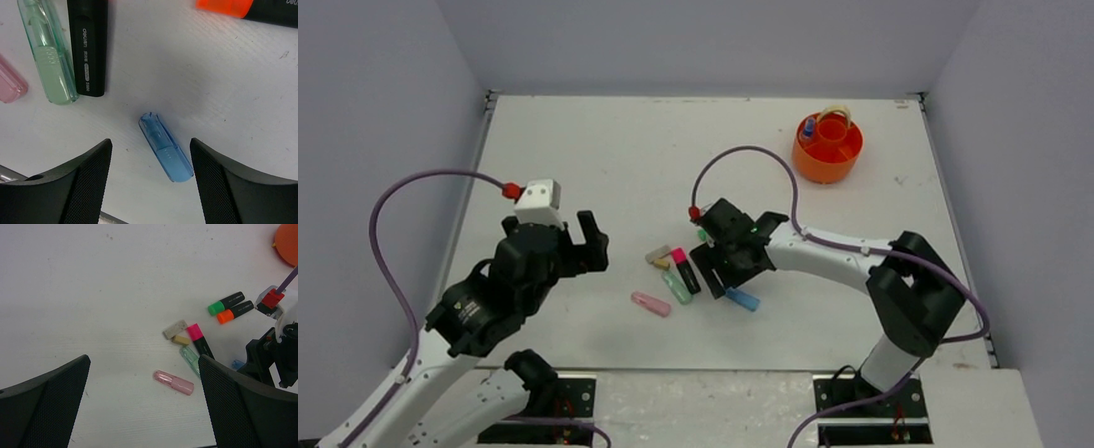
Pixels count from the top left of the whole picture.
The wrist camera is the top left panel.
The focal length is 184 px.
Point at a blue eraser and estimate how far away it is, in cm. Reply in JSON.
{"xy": [167, 148], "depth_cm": 17.1}
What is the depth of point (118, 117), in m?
0.173
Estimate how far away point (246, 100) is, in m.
0.156
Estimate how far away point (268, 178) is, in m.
0.066
